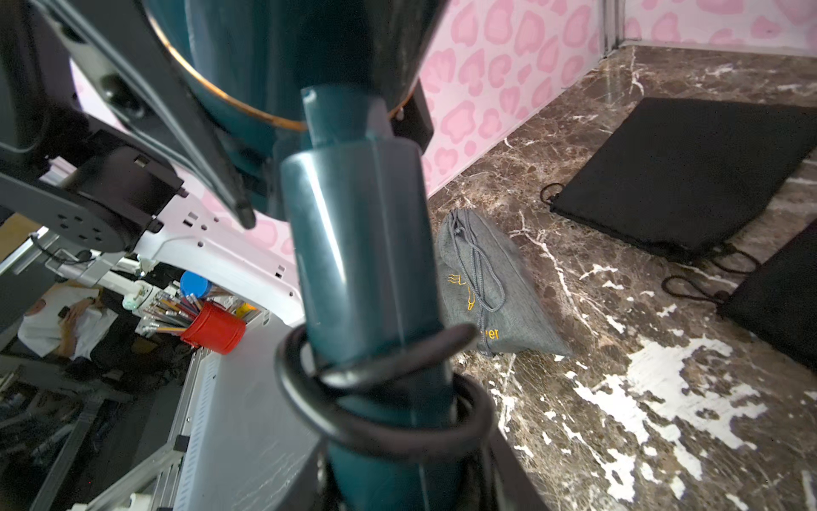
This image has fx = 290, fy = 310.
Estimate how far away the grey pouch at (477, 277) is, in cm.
37.0
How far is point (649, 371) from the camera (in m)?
0.296
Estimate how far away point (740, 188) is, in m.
0.332
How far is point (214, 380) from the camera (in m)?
0.696
